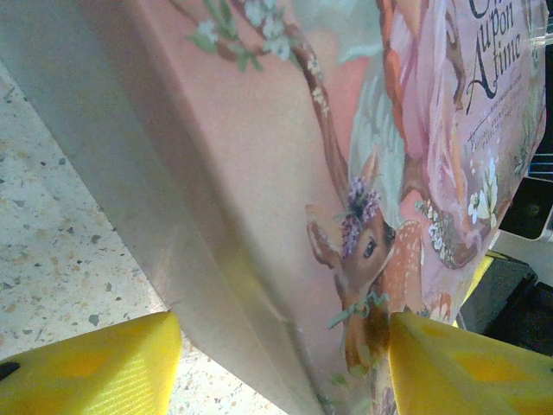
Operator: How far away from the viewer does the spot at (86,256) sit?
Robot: Roughly 0.114m
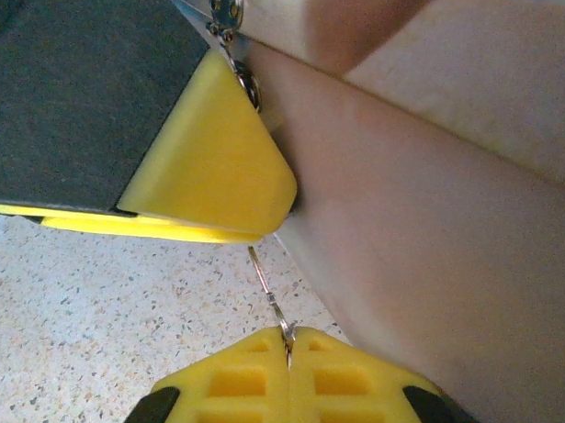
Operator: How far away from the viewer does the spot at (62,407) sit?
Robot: Roughly 0.189m
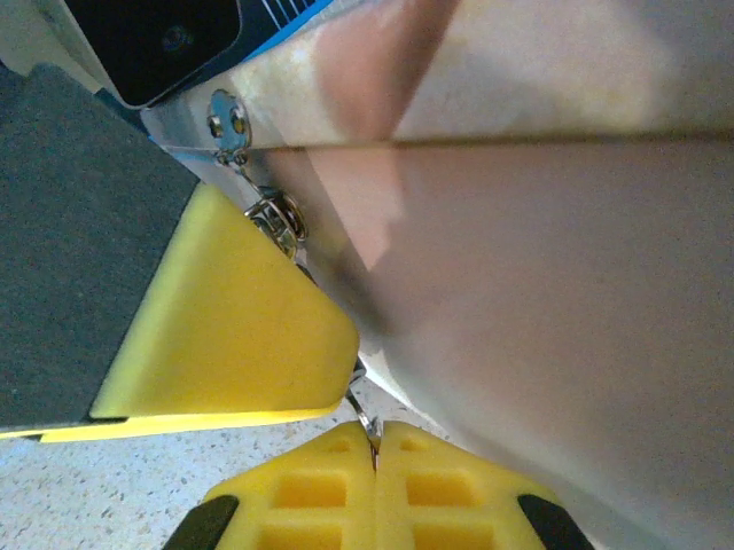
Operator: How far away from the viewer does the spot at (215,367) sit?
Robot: Roughly 0.062m
